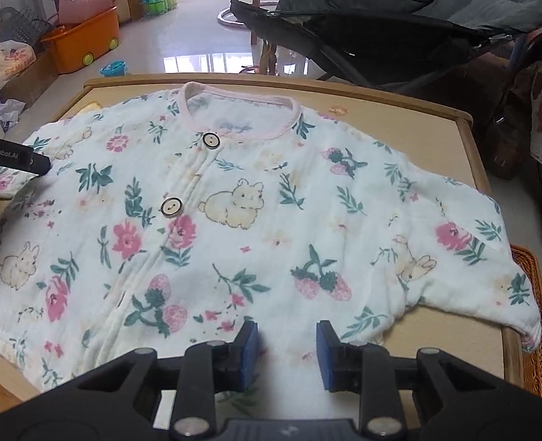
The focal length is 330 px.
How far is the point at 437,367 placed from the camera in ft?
0.232

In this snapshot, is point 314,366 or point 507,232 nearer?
point 314,366

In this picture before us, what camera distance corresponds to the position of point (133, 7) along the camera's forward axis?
227.8 cm

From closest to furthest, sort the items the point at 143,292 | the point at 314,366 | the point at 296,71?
the point at 314,366 < the point at 143,292 < the point at 296,71

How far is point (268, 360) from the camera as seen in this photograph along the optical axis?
6.04 inches

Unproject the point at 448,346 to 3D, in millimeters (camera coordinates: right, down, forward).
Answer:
(101, 70, 156)

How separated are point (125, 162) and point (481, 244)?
27.2cm

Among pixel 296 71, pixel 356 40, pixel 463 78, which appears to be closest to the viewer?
pixel 356 40

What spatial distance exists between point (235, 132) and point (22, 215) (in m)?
0.197

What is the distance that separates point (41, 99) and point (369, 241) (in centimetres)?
202.4

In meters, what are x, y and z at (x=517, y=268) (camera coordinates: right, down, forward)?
(0.161, 0.028, 0.168)

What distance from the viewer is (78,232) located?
207 millimetres

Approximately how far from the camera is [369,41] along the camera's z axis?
0.576 meters

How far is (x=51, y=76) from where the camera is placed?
5.107 ft

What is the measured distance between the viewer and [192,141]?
271mm

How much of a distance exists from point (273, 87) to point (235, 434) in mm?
343

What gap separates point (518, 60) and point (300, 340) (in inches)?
49.17

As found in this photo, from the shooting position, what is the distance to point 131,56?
5.611 ft

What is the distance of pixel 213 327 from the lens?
16.6 centimetres

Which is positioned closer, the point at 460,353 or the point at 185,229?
the point at 460,353

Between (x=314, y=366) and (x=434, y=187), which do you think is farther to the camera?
(x=434, y=187)

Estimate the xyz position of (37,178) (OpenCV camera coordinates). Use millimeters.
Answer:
(-207, -43, 235)

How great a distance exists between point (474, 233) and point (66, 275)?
0.924ft
